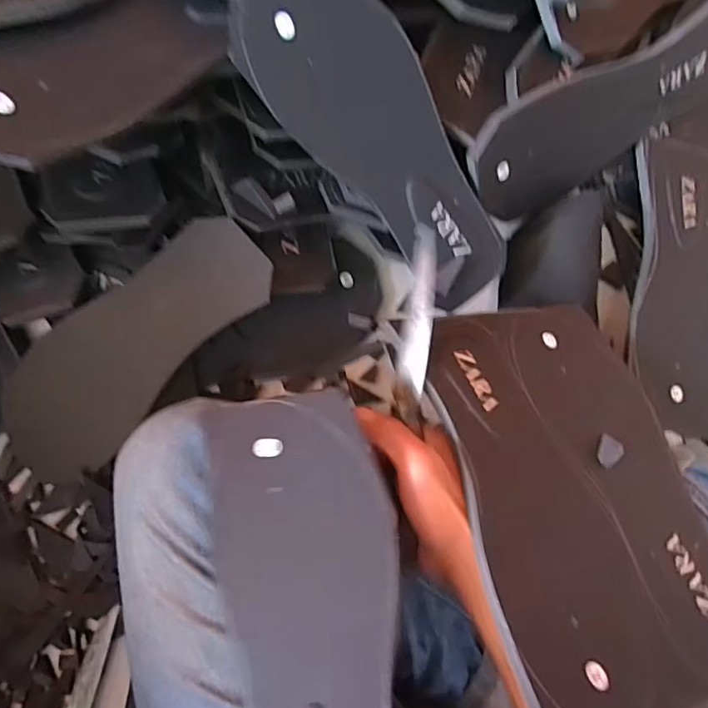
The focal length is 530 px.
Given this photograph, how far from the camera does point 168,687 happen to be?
0.33m

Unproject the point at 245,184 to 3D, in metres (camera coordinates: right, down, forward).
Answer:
(-0.080, -0.125, 0.403)

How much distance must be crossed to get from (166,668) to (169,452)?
134mm

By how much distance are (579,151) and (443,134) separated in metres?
0.14

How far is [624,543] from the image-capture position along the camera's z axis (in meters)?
0.31

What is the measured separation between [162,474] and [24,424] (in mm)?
171

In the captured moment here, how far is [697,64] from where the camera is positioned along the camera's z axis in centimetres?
44.4

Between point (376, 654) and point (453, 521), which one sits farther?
point (453, 521)

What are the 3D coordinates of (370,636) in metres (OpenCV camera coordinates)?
(0.008, 0.142, 0.261)

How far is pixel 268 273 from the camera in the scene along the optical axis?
404 millimetres

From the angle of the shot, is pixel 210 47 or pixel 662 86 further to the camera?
pixel 662 86

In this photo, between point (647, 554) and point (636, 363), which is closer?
point (647, 554)

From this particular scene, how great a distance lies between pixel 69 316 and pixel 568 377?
0.38 metres

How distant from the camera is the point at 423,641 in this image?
0.38 m

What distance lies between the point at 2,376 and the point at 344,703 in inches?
14.54

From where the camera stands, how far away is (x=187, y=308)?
0.40 metres

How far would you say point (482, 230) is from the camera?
0.42 m

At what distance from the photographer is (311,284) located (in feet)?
1.43

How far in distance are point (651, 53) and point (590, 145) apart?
0.07 metres

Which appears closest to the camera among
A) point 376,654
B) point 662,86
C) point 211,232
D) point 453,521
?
point 376,654

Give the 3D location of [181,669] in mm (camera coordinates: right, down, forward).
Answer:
(-106, 195, 322)

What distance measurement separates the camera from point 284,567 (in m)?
0.28

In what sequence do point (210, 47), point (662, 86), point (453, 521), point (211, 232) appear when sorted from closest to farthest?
point (453, 521) → point (210, 47) → point (211, 232) → point (662, 86)
